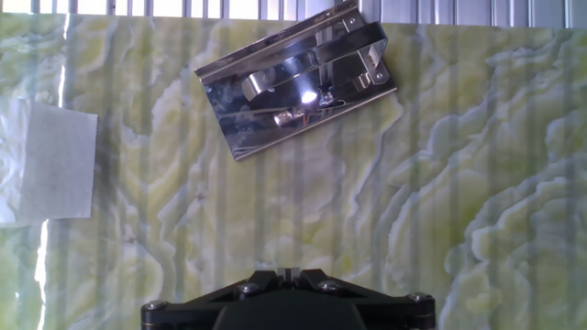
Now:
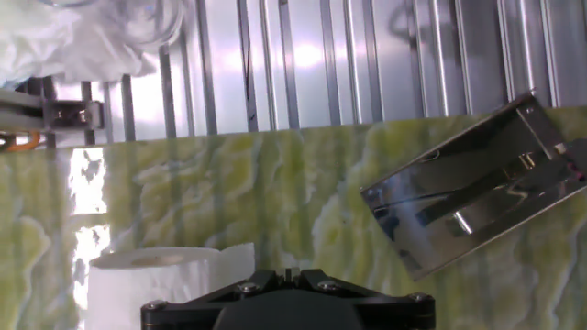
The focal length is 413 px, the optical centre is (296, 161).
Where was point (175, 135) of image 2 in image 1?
[39, 10]
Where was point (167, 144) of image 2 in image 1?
[30, 18]
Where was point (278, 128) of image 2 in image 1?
[133, 14]
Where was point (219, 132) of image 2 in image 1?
[79, 12]
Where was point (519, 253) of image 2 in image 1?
[332, 145]
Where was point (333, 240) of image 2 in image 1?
[171, 120]
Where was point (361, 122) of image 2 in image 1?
[209, 17]
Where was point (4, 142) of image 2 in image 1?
out of view
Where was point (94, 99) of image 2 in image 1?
out of view
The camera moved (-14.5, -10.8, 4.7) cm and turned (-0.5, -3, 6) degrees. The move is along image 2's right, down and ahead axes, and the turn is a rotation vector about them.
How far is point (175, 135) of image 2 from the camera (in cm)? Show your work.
Match in image 1: (39, 10)
Lens distortion: small
Without the rotation = (39, 10) rotated by (0.5, 3, -6) degrees = (53, 37)
Disparity in x = 53 - 175 = -122 px
Pixels from centre = 53 - 296 = -243 px
Depth = (focal length * move right - pixels from centre * move ahead) / disparity = (413 * (-14.5) - (-243) * 4.7) / (-122) = (-5988.5 - (-1142.1)) / (-122) = -4846.4 / (-122) = 39.7 cm
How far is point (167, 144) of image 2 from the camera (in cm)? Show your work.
Match in image 1: (30, 18)
Lens distortion: small
Without the rotation = (30, 18) rotated by (0.5, 3, -6) degrees = (46, 45)
Disparity in x = 46 - 167 = -121 px
Pixels from centre = 46 - 296 = -250 px
Depth = (focal length * move right - pixels from centre * move ahead) / disparity = (413 * (-14.5) - (-250) * 4.7) / (-121) = (-5988.5 - (-1175)) / (-121) = -4813.5 / (-121) = 39.8 cm
